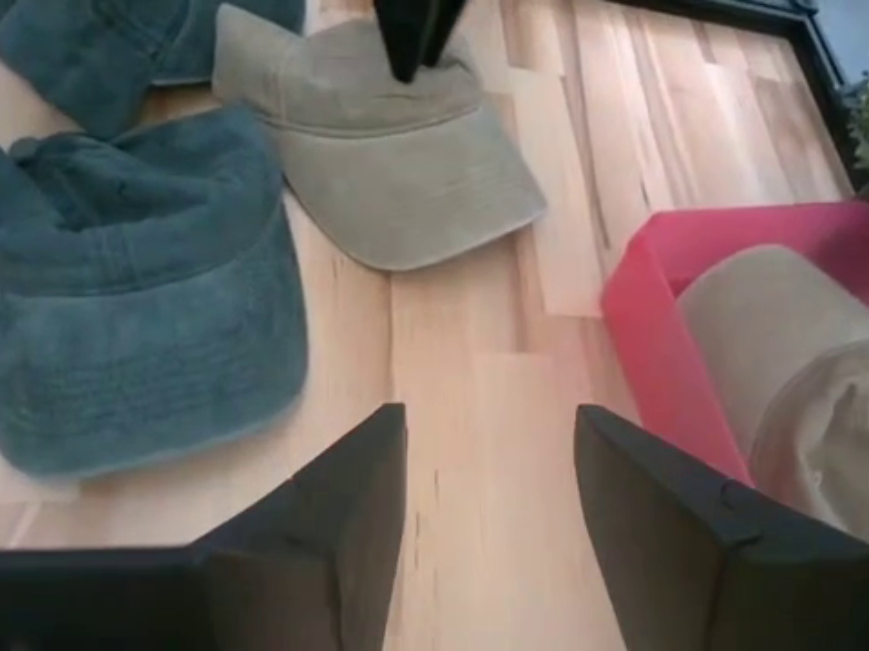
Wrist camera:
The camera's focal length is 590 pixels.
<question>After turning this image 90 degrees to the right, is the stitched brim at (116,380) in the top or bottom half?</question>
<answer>Top</answer>
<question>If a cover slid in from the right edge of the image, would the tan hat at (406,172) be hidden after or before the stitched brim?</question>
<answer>Before</answer>
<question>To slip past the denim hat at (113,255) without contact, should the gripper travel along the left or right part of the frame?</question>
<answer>Right</answer>
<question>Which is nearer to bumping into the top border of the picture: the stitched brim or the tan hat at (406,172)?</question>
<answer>The tan hat</answer>
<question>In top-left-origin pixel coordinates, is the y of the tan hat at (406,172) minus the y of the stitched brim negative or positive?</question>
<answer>Negative</answer>
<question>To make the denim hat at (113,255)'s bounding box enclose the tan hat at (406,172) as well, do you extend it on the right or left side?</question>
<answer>Right</answer>
